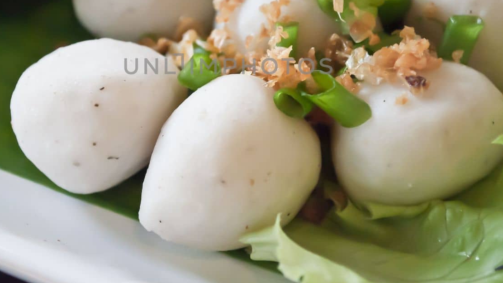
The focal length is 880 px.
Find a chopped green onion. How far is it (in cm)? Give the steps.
Pixel: (339, 101)
Edges: (312, 77), (366, 121)
Apparent size = sqrt((366 - 312)^2 + (121 - 77)^2) = 70 px
True size ≈ 1.1 cm
Distance from the camera = focal length * true size / apparent size = 880 * 1.1 / 70 = 13.8 cm
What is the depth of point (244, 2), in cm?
16.0
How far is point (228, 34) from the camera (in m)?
0.16
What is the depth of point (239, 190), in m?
0.14
